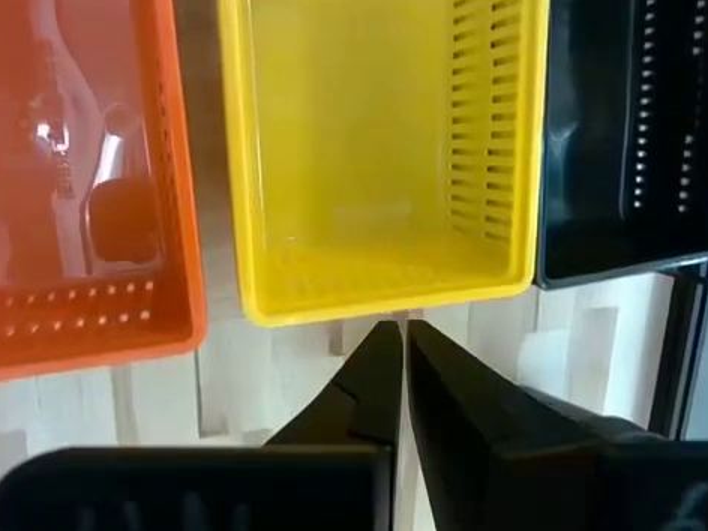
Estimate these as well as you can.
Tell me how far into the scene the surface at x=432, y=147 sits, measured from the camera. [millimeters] 238 millimeters or so.
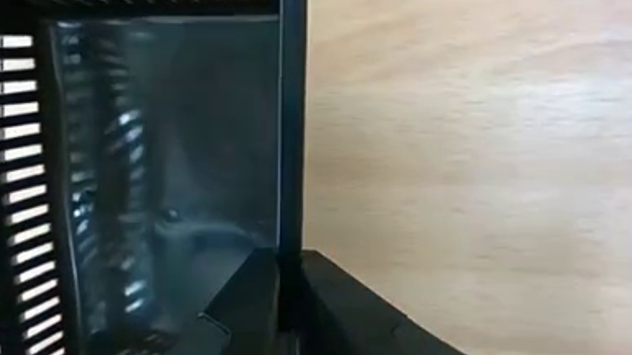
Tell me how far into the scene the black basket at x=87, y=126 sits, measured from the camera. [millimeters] 162 millimeters or so.
